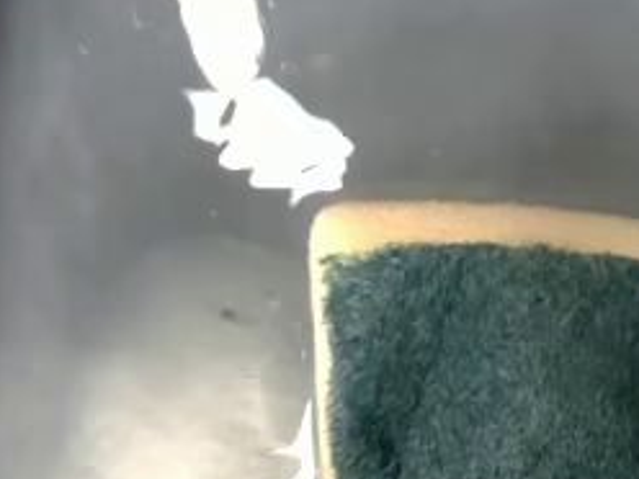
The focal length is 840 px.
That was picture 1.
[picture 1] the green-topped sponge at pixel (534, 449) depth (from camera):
8.2cm
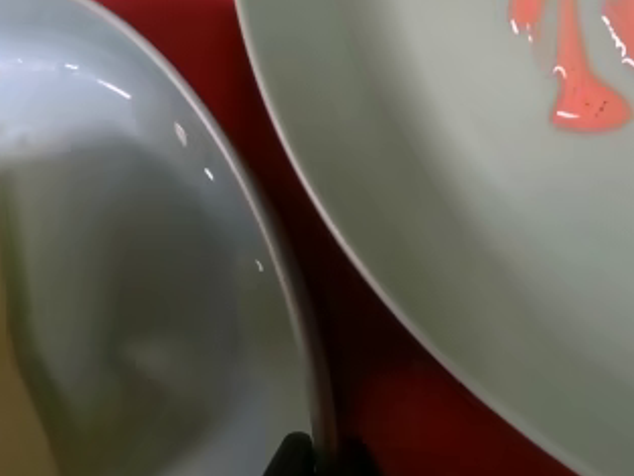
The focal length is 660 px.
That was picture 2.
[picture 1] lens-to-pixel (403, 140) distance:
11.2cm
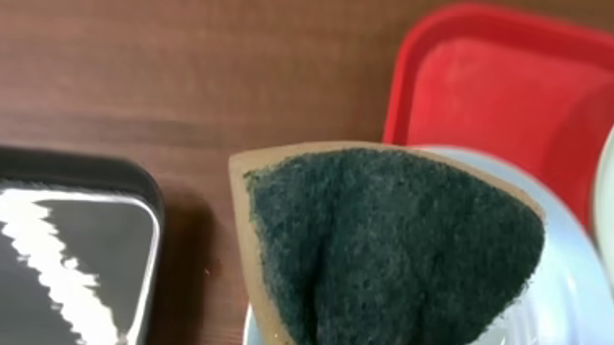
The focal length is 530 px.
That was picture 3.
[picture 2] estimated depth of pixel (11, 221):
14.4cm
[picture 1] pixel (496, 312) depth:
8.3cm
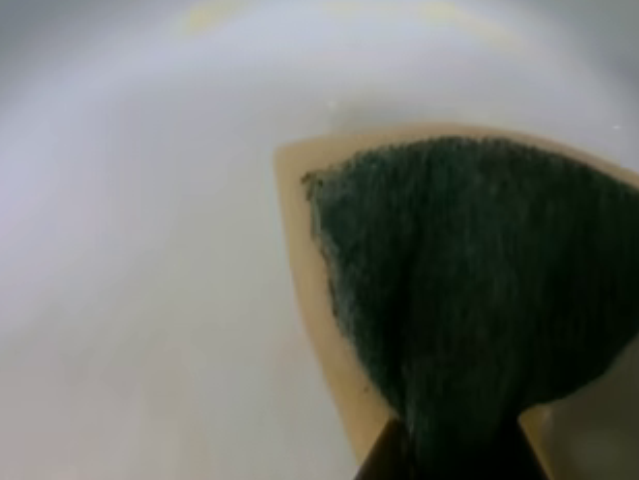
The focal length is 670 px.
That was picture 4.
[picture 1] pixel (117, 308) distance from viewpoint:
12.3cm
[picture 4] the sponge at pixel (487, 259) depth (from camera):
10.0cm
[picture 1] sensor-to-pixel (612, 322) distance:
8.1cm
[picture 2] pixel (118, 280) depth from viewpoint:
13.1cm
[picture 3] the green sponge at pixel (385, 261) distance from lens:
8.9cm
